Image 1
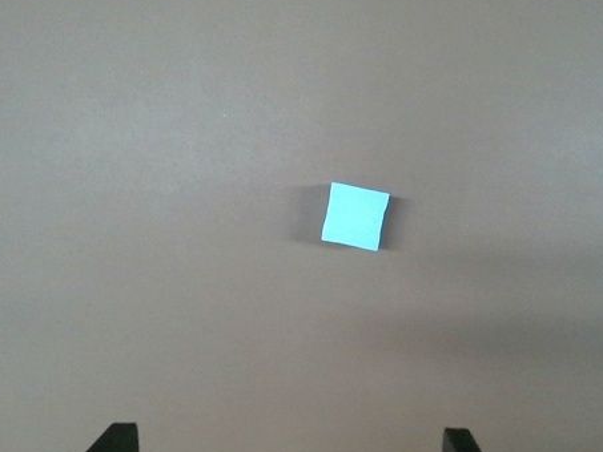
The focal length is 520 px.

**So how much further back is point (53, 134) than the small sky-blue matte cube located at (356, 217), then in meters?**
0.080

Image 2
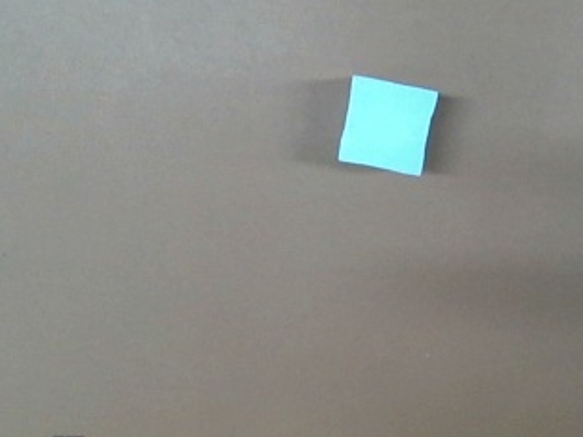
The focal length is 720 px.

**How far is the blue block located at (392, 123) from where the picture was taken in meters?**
0.495

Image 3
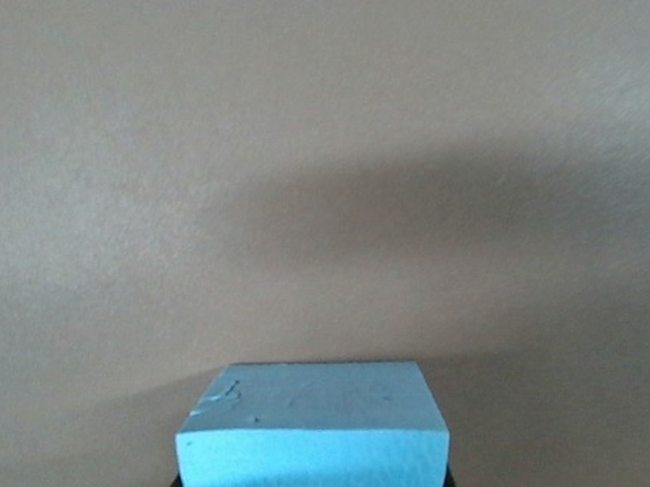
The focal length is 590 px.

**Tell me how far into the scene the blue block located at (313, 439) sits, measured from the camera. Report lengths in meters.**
0.130

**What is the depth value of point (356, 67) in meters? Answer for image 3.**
0.181

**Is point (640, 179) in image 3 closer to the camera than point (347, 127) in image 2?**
yes

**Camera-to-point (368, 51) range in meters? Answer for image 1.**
0.573

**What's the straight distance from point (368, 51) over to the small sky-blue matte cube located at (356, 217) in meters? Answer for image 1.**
0.188

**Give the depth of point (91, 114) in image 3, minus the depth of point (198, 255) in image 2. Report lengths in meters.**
-0.408

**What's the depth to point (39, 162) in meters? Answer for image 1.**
0.611

